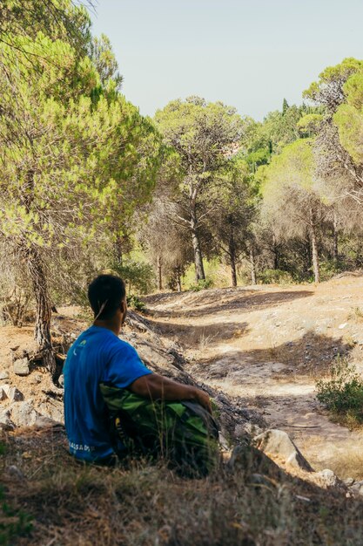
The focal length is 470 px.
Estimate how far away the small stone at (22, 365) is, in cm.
687.5
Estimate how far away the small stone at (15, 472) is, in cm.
298.0
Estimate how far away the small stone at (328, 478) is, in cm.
432.0
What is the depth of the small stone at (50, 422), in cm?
497.9
